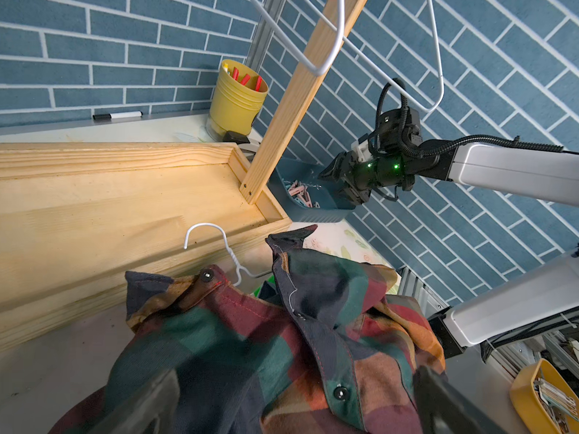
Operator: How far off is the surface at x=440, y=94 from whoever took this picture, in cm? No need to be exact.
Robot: approx. 49cm
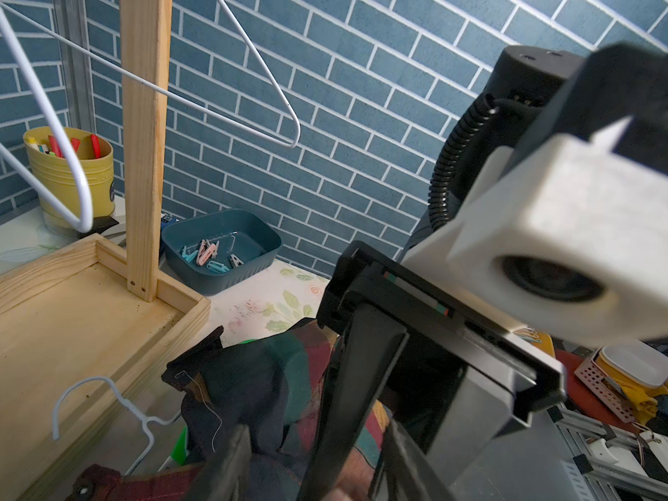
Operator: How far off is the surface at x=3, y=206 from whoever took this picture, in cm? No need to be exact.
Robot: approx. 49cm
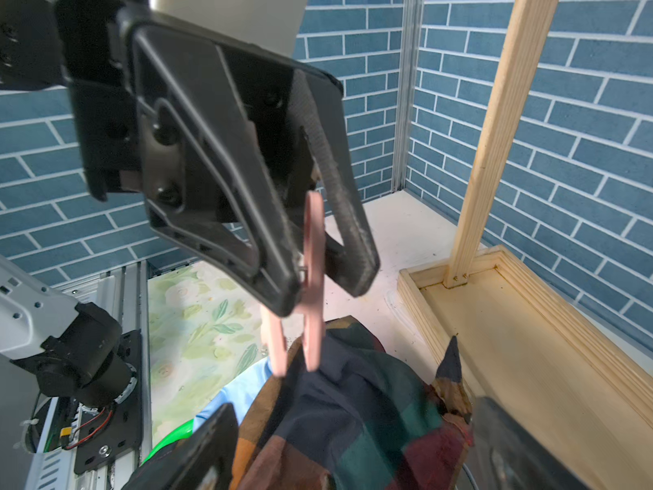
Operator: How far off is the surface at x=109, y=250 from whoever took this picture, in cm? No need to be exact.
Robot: approx. 62cm
